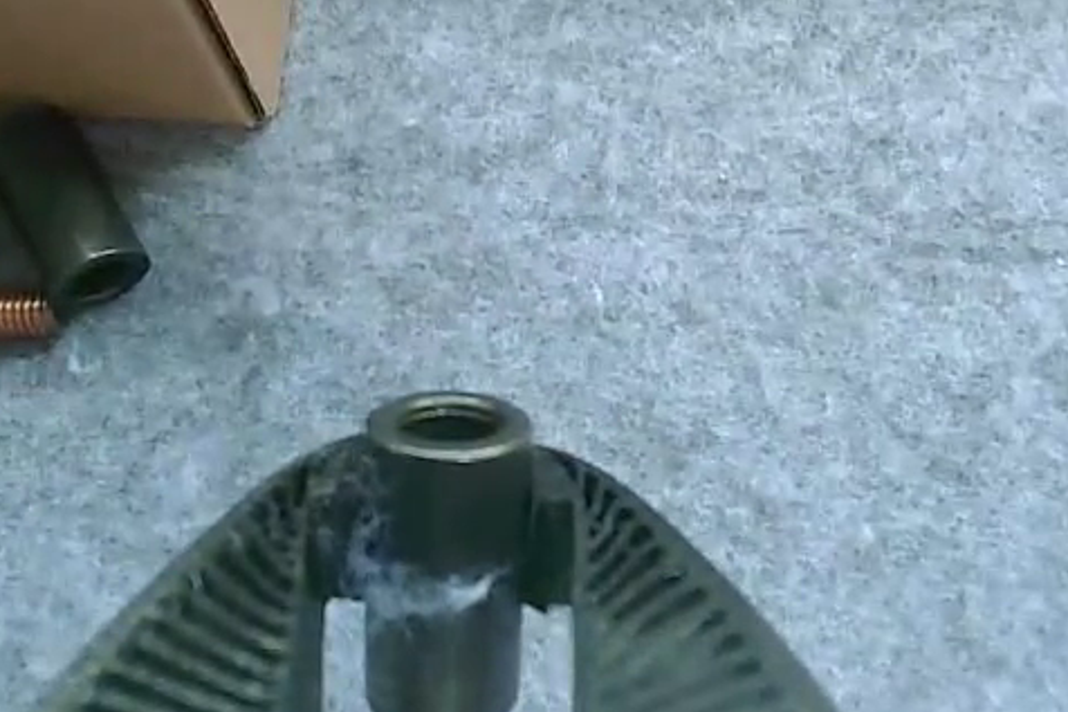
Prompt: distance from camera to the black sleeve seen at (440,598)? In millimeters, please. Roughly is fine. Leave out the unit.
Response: 108

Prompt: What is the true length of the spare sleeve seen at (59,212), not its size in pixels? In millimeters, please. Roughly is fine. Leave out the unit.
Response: 38

